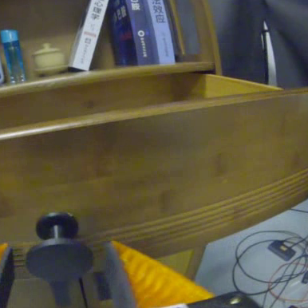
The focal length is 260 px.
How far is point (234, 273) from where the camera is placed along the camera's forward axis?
0.48 metres

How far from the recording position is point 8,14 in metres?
0.51

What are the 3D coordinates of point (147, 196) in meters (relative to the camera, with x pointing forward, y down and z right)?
(0.165, 0.030, -0.003)

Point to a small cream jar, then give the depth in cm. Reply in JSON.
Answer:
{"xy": [49, 59], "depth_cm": 49.8}

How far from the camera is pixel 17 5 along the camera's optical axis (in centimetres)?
50.7

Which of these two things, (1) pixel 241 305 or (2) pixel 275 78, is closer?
(1) pixel 241 305

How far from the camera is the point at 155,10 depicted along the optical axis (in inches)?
17.14

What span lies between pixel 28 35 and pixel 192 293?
0.70m

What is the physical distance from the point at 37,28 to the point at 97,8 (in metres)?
0.22

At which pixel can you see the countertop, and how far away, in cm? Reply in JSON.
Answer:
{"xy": [103, 75], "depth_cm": 32.4}

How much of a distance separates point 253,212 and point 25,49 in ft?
2.13

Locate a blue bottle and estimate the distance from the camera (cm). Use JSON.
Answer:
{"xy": [13, 56], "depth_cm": 48.2}

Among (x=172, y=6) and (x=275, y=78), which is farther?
(x=275, y=78)

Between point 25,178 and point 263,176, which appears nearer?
point 25,178

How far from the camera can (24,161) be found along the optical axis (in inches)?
5.00

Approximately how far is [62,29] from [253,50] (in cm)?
76.2

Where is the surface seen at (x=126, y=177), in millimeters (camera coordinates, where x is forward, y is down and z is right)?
(154, 16, -16)

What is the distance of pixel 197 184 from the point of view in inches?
7.02

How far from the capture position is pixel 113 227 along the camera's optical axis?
0.544ft

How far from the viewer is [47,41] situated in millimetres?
579
